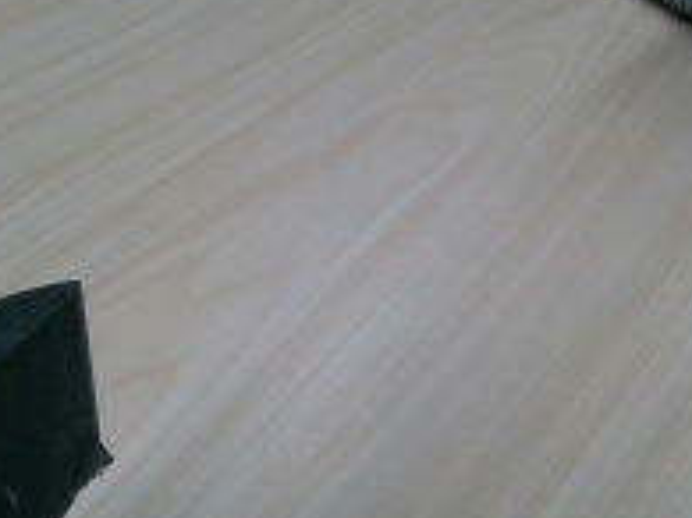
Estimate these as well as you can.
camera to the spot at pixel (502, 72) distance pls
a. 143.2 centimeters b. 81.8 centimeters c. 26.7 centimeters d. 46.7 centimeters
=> c. 26.7 centimeters
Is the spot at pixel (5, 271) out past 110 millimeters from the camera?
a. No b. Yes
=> b. Yes
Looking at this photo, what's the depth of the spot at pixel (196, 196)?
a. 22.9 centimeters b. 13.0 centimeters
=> a. 22.9 centimeters
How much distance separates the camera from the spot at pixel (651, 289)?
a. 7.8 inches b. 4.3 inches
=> a. 7.8 inches
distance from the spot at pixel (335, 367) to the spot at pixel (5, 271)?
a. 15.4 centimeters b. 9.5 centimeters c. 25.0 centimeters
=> b. 9.5 centimeters
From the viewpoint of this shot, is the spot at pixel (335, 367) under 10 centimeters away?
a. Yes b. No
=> b. No
